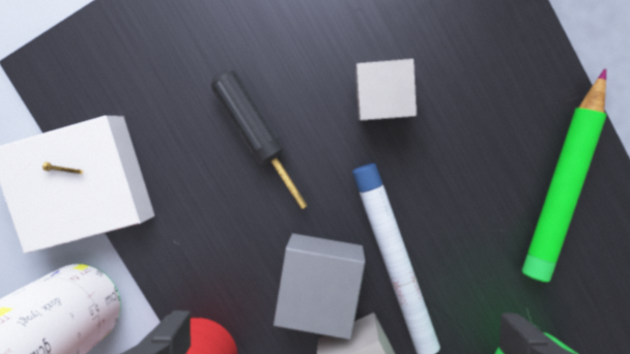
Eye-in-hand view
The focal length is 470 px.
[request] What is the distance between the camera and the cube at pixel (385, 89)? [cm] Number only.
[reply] 25.7
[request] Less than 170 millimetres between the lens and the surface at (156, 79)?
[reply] No.
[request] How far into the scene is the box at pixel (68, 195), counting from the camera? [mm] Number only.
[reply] 280
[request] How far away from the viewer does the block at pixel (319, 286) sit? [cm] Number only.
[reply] 26.5
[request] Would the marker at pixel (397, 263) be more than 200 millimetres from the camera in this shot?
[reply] Yes.
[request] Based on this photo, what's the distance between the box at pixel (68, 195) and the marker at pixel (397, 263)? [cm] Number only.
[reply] 19.9
